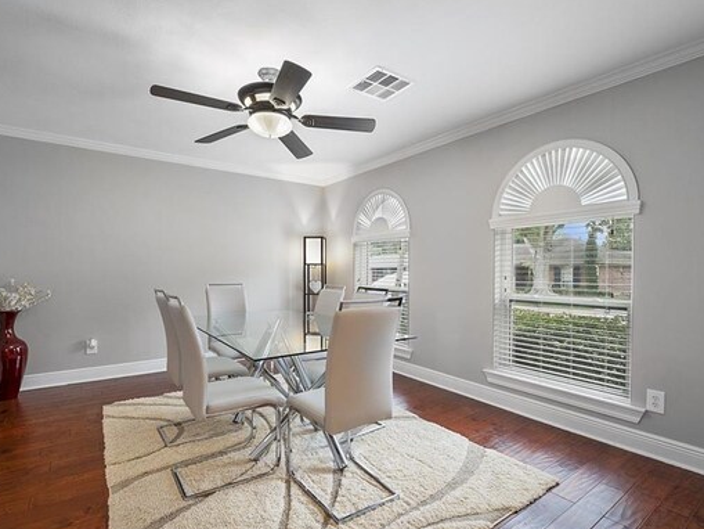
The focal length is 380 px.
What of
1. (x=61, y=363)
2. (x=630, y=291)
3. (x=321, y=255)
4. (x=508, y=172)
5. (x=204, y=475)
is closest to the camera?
(x=204, y=475)

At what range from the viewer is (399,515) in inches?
73.5

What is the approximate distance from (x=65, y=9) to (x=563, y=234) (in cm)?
353

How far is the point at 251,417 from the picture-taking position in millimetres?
2996

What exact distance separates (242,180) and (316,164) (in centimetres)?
103

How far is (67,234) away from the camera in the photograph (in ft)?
13.4

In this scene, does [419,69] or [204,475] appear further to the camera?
[419,69]

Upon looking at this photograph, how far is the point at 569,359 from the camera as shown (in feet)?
9.86

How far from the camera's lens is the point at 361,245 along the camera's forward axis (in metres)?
5.26

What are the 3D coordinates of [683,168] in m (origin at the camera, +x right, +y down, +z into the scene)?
(2.10, -0.61, 2.41)

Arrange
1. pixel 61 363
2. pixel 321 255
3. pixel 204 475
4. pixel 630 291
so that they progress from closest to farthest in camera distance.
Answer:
pixel 204 475 < pixel 630 291 < pixel 61 363 < pixel 321 255

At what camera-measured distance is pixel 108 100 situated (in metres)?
3.18

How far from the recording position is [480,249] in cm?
360

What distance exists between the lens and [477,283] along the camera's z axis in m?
3.62

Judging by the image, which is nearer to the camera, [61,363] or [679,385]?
[679,385]

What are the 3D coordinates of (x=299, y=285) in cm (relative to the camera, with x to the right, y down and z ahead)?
(-78, 32, 569)

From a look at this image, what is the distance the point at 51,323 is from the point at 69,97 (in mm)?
2269

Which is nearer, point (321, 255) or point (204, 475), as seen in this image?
point (204, 475)

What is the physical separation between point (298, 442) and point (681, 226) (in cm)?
288

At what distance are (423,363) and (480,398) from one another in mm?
758

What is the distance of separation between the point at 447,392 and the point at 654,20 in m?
3.19

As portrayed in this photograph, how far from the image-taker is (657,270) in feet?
8.24

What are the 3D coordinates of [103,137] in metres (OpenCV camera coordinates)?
(-2.62, -1.33, 4.08)
